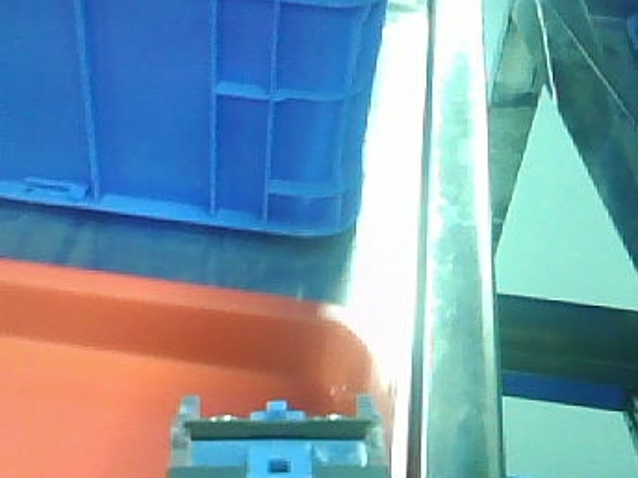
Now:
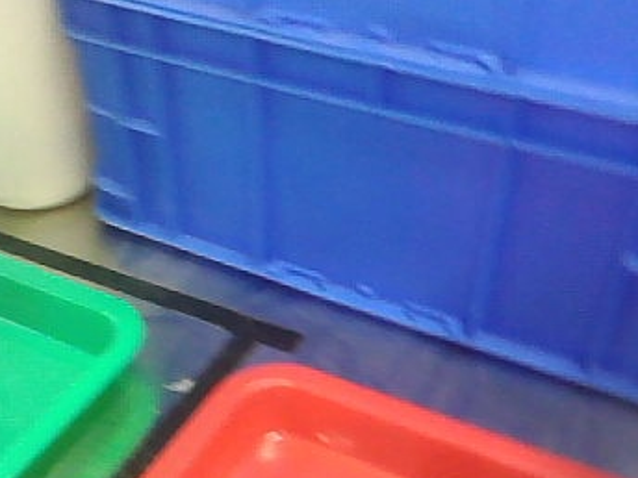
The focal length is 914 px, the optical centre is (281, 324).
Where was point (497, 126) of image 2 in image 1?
out of view
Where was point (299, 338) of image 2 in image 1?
out of view
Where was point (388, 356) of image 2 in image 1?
[14, 233]
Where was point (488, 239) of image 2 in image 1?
[85, 87]
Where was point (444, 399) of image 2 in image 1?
[77, 262]
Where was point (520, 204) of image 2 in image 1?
[105, 42]
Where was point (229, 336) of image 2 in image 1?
out of view
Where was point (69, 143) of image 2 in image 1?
out of view
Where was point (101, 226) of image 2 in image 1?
out of view
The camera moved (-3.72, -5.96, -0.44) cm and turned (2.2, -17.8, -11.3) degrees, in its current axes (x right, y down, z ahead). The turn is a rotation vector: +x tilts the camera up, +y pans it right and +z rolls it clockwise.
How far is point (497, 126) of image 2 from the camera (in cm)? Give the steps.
In image 1: out of view, so can't triangulate
Depth ≈ 43.0 cm
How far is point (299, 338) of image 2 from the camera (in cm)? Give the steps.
In image 1: out of view, so can't triangulate
Depth ≈ 53.1 cm
